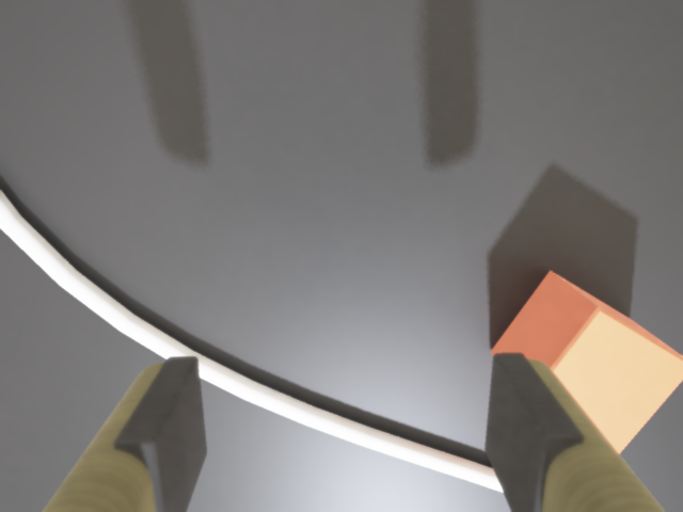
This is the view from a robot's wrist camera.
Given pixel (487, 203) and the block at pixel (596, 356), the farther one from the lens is pixel (487, 203).
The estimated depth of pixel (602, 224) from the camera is 6.5 in.
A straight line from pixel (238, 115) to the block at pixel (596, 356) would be 4.9 in long.
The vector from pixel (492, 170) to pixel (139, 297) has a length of 4.8 in.
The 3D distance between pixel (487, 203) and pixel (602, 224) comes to 1.5 in.
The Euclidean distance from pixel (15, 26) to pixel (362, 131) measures 4.1 in.
